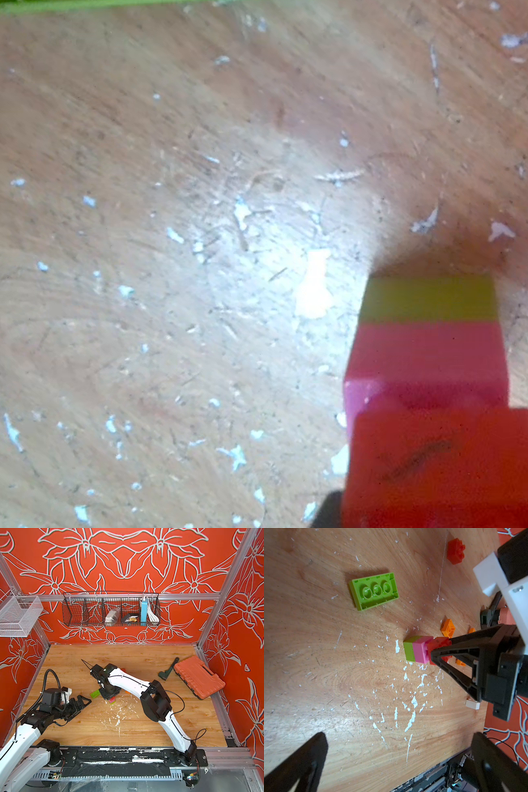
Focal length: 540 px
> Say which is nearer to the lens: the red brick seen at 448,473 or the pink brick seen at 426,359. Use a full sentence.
Of the red brick seen at 448,473 and the pink brick seen at 426,359, the camera is closer to the red brick.
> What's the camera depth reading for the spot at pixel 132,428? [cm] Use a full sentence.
The spot at pixel 132,428 is at a depth of 18.1 cm.
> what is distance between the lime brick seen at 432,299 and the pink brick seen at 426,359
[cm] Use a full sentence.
From the lime brick seen at 432,299 to the pink brick seen at 426,359 it is 2.2 cm.
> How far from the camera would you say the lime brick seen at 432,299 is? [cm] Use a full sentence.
By my estimate, the lime brick seen at 432,299 is 12.4 cm from the camera.
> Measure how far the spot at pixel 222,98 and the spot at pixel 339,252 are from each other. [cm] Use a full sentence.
Taking depth into account, the spot at pixel 222,98 and the spot at pixel 339,252 are 4.3 cm apart.
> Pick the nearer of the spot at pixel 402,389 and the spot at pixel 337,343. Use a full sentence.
For the spot at pixel 402,389 versus the spot at pixel 337,343, closer to the camera is the spot at pixel 402,389.
